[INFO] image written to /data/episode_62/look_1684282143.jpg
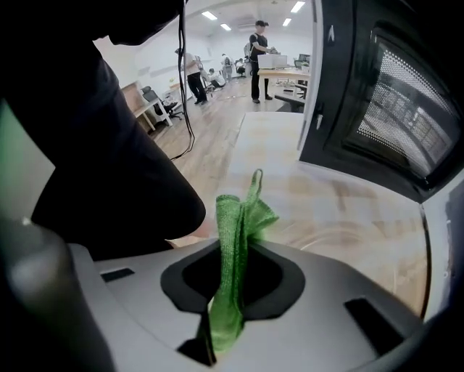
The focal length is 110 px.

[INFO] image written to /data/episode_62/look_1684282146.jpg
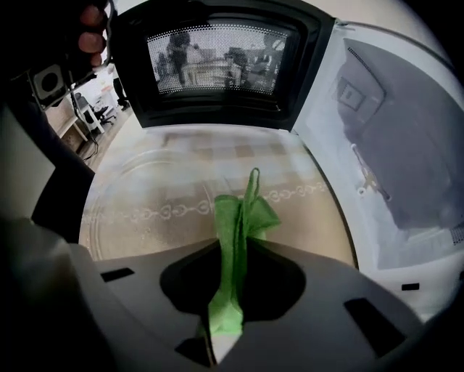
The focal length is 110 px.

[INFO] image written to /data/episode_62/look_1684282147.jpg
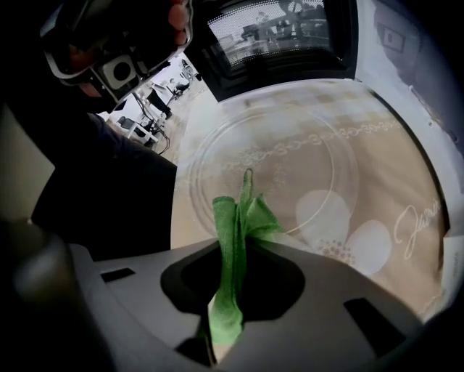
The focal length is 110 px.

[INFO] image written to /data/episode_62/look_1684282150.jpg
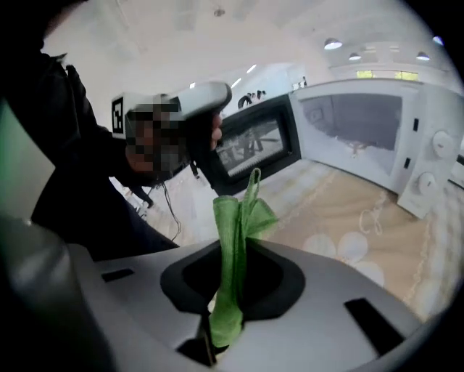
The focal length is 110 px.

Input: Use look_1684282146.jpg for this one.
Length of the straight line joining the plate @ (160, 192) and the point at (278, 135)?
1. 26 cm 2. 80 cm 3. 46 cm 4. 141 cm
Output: 1.
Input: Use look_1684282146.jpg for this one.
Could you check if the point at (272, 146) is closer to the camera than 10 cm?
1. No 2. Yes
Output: 1.
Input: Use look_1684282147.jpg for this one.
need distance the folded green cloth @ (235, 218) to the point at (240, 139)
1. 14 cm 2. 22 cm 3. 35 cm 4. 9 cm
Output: 1.
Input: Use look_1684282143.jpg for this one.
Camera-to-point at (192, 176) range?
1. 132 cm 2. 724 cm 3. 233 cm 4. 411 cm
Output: 1.
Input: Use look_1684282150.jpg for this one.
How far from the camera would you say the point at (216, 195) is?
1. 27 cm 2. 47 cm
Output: 2.
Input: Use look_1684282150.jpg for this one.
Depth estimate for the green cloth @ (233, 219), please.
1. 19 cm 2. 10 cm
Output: 2.
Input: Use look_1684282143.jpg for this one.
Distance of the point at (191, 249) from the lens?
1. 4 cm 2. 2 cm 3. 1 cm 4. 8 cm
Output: 4.
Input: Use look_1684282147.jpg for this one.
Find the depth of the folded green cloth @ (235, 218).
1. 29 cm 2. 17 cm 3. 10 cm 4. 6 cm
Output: 3.
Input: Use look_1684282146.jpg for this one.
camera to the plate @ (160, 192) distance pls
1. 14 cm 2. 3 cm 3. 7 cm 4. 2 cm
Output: 1.
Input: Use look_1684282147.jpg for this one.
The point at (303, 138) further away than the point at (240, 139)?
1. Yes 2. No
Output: 2.
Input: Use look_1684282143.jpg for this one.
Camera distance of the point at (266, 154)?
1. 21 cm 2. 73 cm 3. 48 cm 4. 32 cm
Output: 1.
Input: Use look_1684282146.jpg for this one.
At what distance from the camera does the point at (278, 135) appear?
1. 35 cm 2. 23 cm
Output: 2.
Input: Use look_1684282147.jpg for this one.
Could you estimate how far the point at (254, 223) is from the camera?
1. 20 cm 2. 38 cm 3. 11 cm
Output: 3.
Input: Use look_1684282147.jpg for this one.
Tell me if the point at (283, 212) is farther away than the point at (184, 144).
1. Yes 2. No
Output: 2.
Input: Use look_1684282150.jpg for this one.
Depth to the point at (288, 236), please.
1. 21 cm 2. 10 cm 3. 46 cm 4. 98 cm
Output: 1.
